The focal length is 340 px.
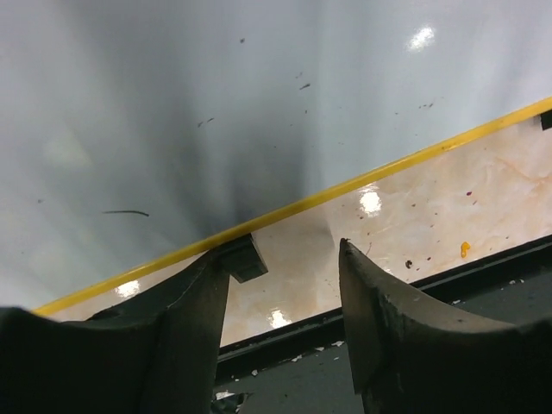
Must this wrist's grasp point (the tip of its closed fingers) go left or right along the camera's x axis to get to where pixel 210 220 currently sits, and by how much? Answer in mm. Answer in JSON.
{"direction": "left", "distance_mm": 31}

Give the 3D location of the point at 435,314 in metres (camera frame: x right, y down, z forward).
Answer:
(0.033, 0.023, 0.072)

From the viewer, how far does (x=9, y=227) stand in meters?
0.135

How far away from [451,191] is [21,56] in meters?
0.183

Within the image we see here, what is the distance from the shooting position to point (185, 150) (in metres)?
0.135

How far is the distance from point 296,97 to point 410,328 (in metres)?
0.100

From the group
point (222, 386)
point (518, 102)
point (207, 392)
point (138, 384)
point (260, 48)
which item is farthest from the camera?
point (222, 386)

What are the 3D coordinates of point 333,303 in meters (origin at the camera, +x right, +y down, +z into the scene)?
(0.027, 0.048, 0.170)

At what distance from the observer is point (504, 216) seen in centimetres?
16.8

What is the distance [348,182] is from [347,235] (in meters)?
0.026

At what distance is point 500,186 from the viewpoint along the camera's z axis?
6.38 inches

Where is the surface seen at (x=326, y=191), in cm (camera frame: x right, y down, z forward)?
(2.0, -0.7, 15.0)

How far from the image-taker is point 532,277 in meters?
0.179

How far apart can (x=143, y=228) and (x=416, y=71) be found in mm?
132

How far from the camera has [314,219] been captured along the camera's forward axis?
0.502 ft

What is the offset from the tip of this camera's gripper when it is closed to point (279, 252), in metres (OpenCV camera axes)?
(-0.001, 0.001, 0.006)

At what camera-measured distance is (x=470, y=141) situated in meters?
0.152

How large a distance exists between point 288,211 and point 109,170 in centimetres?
7.5

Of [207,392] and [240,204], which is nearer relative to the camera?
[207,392]

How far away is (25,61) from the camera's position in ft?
0.385

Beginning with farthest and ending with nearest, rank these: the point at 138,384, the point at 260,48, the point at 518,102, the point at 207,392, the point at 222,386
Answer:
the point at 222,386 → the point at 518,102 → the point at 260,48 → the point at 207,392 → the point at 138,384

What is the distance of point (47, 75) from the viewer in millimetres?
120

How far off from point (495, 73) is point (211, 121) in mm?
123

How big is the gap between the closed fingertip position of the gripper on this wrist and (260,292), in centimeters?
2.7

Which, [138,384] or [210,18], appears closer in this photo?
[138,384]

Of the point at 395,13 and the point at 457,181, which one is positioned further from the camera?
the point at 457,181

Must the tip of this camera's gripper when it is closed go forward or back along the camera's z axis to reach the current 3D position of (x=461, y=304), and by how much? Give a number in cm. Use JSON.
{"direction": "forward", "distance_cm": 3.0}
